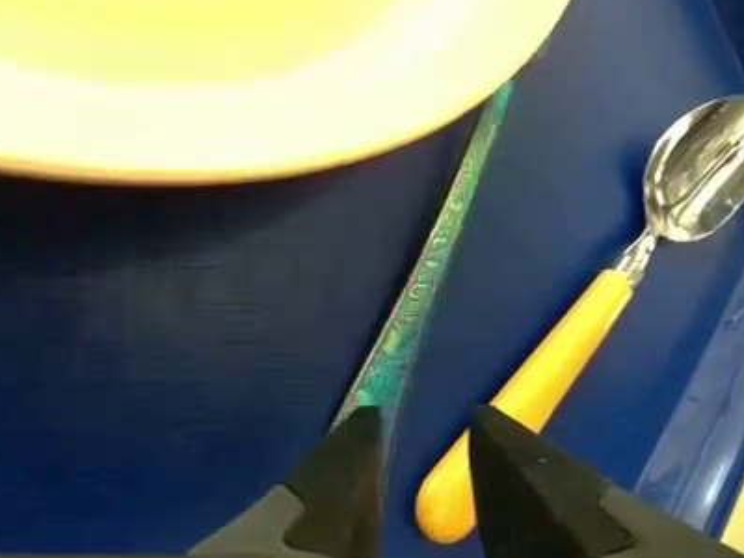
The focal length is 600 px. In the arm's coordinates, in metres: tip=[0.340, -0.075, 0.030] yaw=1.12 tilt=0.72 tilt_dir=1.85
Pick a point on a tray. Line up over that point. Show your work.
Tray: at (73, 350)
Spot straight below the gripper: (334, 426)
Offset right in the picture ≈ -0.056 m
Offset up in the picture ≈ 0.016 m
Picture right, in the arm's axes = (cos(yaw), sin(yaw)) = (cos(1.12), sin(1.12)) = (0.436, 0.900)
Picture up, in the arm's axes = (-sin(yaw), cos(yaw)) = (-0.900, 0.436)
Move = offset right * picture right + offset up * picture up = -0.056 * (0.436, 0.900) + 0.016 * (-0.900, 0.436) = (-0.039, -0.043) m
New position = tip + move = (0.340, -0.075) + (-0.039, -0.043) = (0.301, -0.118) m
Distance to move = sqrt((-0.039)^2 + (-0.043)^2) = 0.058 m
Already lined up (within 0.02 m)? 0.058 >= 0.02, so no
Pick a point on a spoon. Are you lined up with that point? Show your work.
Spoon: at (711, 157)
Spot straight below the gripper: (334, 426)
Offset right in the picture ≈ 0.130 m
Offset up in the picture ≈ 0.087 m
Picture right, in the arm's axes = (cos(yaw), sin(yaw)) = (cos(1.12), sin(1.12)) = (0.436, 0.900)
Picture up, in the arm's axes = (-sin(yaw), cos(yaw)) = (-0.900, 0.436)
Move = offset right * picture right + offset up * picture up = 0.130 * (0.436, 0.900) + 0.087 * (-0.900, 0.436) = (-0.022, 0.155) m
New position = tip + move = (0.340, -0.075) + (-0.022, 0.155) = (0.318, 0.080) m
Distance to move = sqrt((-0.022)^2 + 0.155^2) = 0.157 m
Lined up (within 0.02 m)? 0.157 >= 0.02, so no
